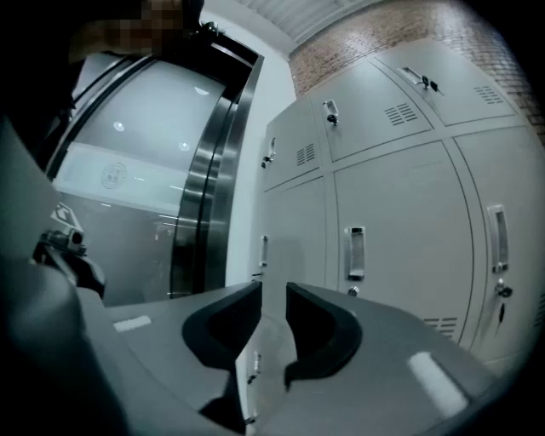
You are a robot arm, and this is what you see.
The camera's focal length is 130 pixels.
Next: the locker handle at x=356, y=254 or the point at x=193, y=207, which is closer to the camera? the locker handle at x=356, y=254
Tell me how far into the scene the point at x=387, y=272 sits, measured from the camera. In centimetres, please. about 17.5 centimetres
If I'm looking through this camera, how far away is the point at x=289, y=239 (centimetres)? about 36.5 centimetres
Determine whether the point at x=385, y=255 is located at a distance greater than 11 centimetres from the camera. yes
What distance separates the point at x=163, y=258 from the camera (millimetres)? about 414 millimetres
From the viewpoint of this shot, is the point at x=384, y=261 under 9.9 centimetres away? no
